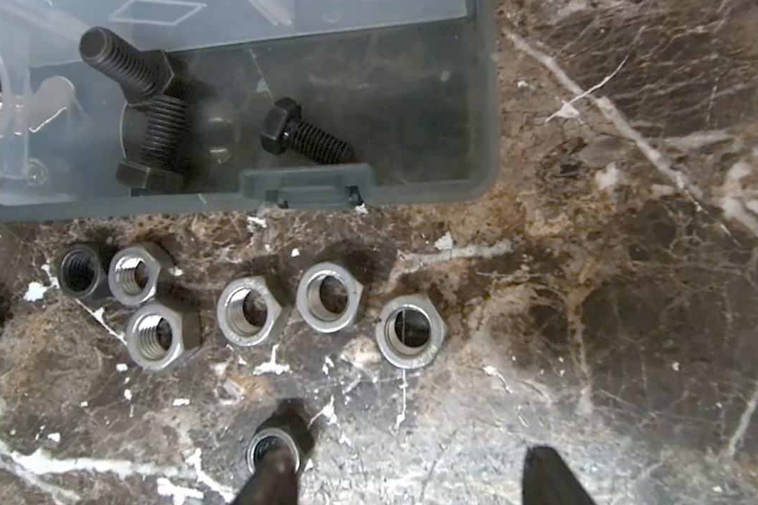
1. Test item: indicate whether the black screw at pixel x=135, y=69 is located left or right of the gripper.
left
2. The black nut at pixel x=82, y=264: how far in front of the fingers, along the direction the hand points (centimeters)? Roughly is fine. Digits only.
10
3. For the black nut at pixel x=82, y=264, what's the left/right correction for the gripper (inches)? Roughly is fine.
5 left
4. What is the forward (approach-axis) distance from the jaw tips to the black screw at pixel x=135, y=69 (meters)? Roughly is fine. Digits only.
0.12
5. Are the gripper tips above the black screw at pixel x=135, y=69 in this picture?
no
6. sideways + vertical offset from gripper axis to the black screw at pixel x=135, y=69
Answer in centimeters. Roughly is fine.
10 left, 5 up
